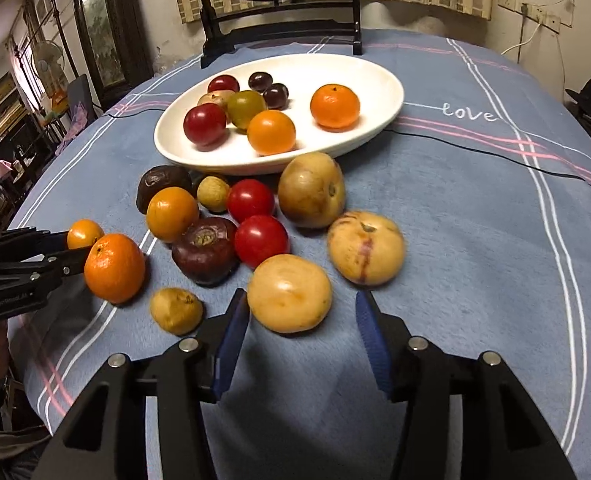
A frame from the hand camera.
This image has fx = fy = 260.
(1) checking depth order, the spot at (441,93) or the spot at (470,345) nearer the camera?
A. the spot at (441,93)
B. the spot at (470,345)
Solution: B
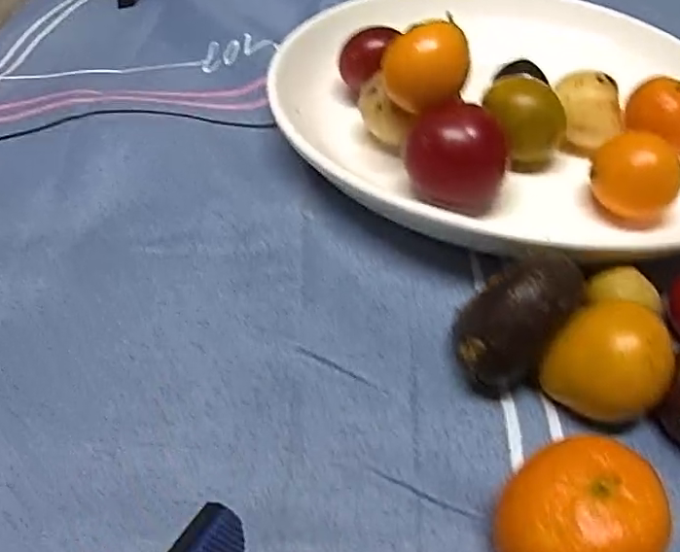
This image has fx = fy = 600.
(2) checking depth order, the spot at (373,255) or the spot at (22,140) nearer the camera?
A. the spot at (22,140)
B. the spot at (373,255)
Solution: B
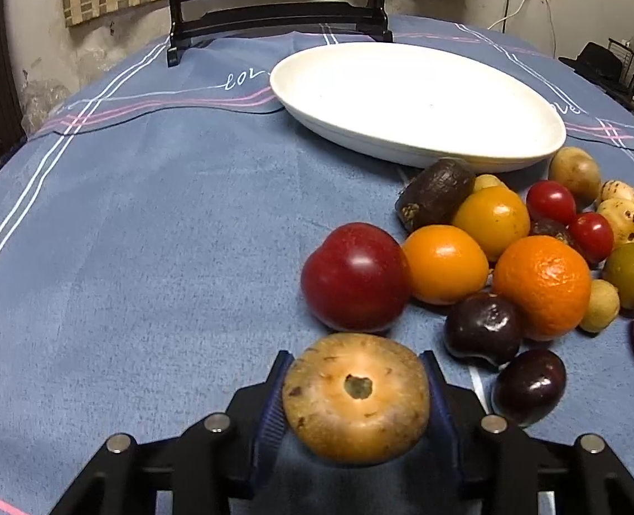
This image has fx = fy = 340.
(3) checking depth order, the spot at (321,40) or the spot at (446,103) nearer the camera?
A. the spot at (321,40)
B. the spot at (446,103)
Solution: B
